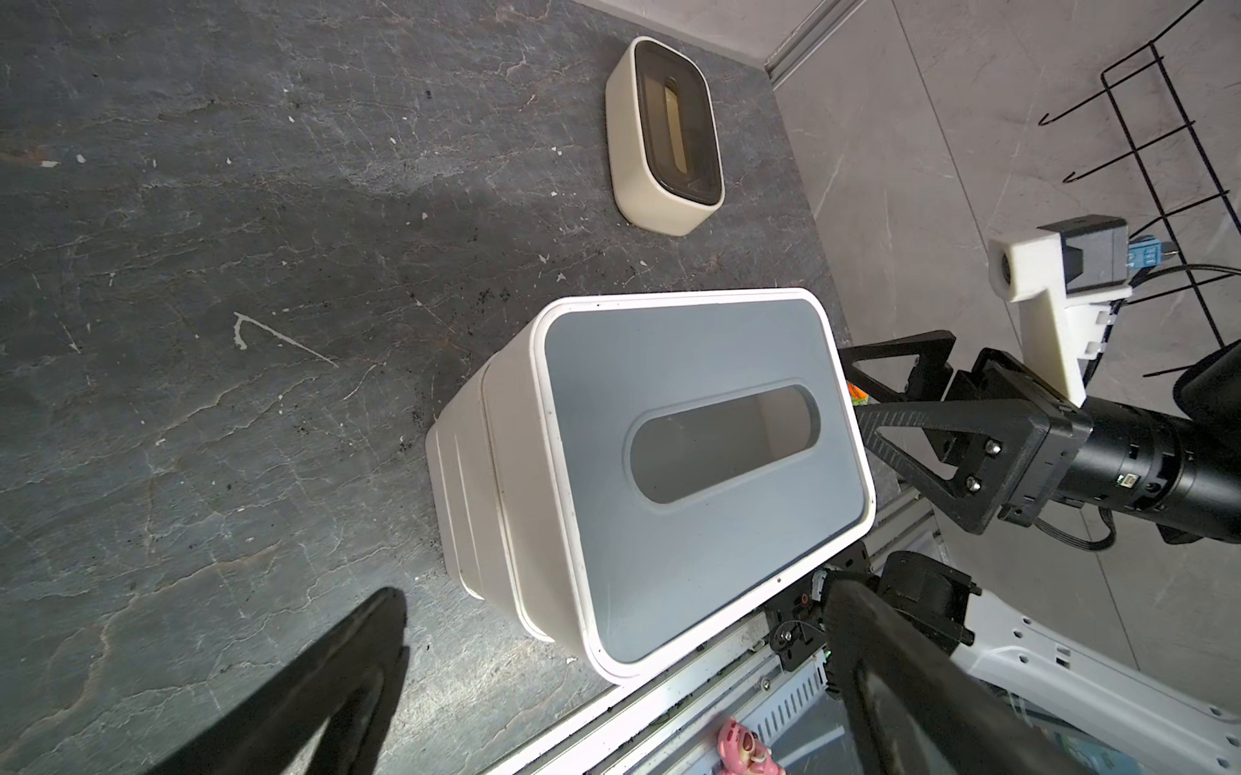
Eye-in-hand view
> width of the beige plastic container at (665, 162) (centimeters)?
13.1 cm
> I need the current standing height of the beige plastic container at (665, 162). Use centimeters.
6.7 cm
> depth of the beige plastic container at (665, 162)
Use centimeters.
46.4 cm
